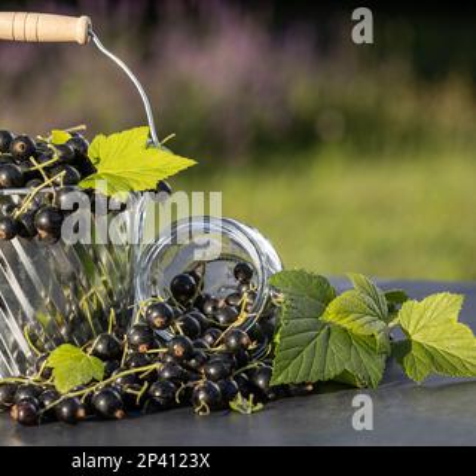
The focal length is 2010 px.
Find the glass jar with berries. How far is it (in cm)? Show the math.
Location: (210, 283)
Edge pixels: (140, 258), (277, 308)
Size in pixels = √((277 - 140)² + (308 - 258)²) = 146 px
Physical size ≈ 6.2 cm
Depth = focal length · physical size / size in pixels = 2010 · 6.2 / 146 = 85.4 cm
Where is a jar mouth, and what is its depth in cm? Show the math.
Location: (203, 249)
Edge pixels: (139, 261), (274, 252)
Size in pixels = √((274 - 139)² + (261 - 252)²) = 135 px
Physical size ≈ 5.8 cm
Depth = focal length · physical size / size in pixels = 2010 · 5.8 / 135 = 86.4 cm
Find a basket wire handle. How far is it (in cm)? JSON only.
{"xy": [23, 34], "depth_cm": 89.6}
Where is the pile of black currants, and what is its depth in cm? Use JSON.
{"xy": [164, 360], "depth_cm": 79.6}
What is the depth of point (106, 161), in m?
0.829
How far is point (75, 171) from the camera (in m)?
0.814
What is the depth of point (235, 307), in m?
0.846
